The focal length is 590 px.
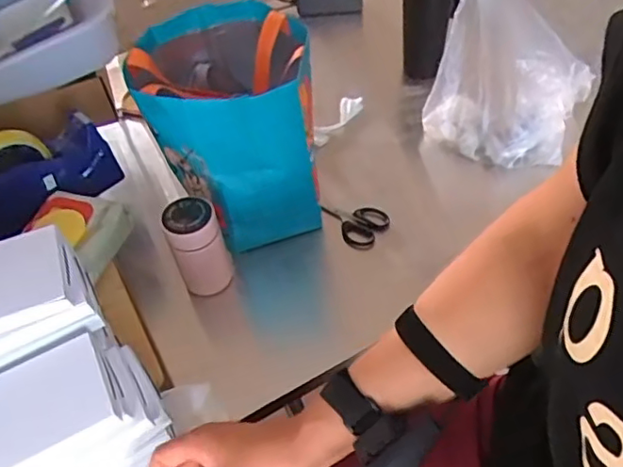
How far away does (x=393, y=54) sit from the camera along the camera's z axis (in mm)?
1188

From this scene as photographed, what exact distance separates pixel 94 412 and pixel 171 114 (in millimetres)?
338

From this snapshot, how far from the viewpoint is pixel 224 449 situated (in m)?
0.44

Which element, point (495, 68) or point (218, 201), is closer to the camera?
point (218, 201)

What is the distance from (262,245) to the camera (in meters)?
0.81

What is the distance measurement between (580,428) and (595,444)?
15mm

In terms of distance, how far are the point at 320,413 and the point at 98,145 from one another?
1.743 ft

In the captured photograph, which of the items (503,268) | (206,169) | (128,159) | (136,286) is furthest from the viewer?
(128,159)

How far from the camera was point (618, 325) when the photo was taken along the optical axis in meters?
0.25

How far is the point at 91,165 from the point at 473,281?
58.6cm

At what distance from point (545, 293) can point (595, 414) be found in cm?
14.1

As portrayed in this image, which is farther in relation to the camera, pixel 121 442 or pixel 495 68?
pixel 495 68

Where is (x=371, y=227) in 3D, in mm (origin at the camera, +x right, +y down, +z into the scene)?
(84, -8, 812)

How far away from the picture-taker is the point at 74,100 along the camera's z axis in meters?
0.90

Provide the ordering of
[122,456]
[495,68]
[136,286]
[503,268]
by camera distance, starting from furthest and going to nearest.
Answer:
1. [495,68]
2. [136,286]
3. [122,456]
4. [503,268]

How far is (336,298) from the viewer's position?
0.78 metres

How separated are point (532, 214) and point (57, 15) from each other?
856 millimetres

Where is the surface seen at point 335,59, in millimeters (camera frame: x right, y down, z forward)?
(45, -331, 1136)

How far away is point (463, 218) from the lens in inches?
32.84

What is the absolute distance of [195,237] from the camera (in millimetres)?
680

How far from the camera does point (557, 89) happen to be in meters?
0.86

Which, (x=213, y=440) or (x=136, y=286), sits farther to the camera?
(x=136, y=286)

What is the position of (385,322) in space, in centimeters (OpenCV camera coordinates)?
(9.6, 11.6, 75.7)
